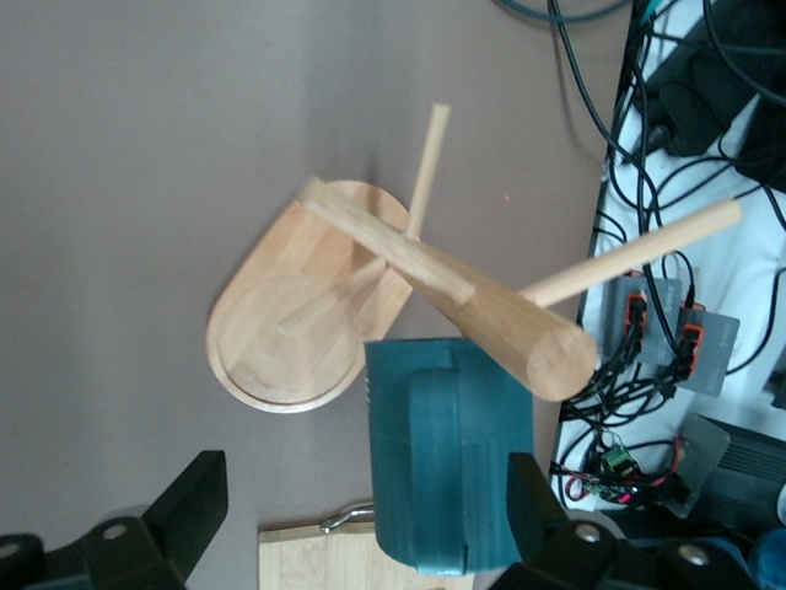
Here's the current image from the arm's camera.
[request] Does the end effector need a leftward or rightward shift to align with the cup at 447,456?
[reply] right
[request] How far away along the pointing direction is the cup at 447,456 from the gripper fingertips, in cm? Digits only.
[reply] 1.3
